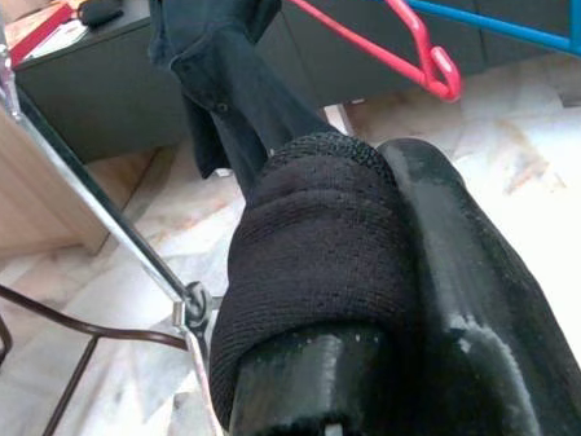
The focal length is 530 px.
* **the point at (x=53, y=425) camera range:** 1.014 m
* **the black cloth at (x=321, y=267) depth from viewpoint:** 0.061 m
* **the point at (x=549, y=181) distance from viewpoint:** 1.085 m
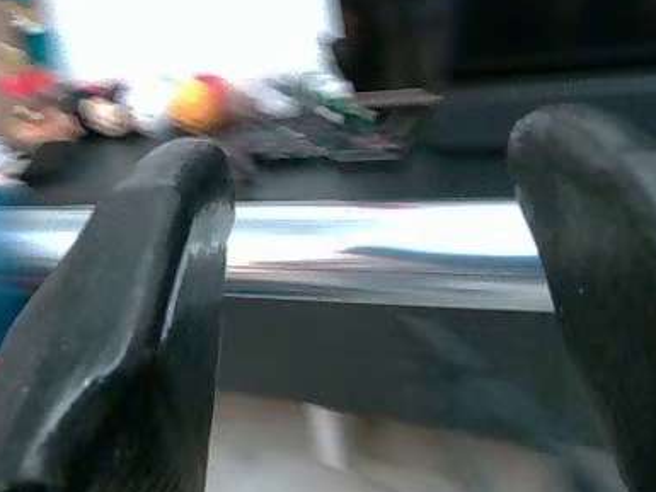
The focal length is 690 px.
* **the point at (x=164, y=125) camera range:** 1.296 m
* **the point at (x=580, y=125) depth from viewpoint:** 0.086 m
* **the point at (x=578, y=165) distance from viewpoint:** 0.081 m
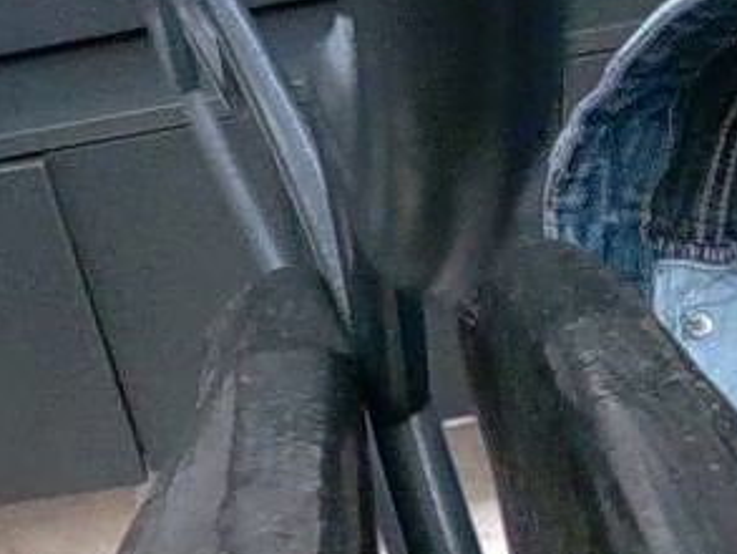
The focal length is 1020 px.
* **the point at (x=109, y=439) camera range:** 0.899 m
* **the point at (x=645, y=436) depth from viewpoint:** 0.063 m
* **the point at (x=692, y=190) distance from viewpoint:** 0.318 m
